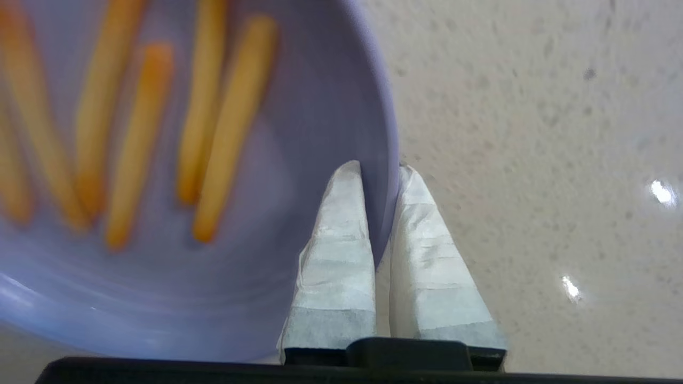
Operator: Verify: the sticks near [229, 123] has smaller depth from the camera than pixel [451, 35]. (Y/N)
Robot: N.
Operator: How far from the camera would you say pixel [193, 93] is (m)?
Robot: 0.129 m from the camera.
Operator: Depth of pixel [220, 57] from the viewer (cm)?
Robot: It's roughly 12.3 cm from the lens.
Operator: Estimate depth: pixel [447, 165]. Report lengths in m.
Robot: Its depth is about 0.135 m.
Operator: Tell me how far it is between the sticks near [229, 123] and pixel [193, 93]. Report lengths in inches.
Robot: They're about 0.7 in apart.
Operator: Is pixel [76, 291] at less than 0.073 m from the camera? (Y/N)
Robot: N.
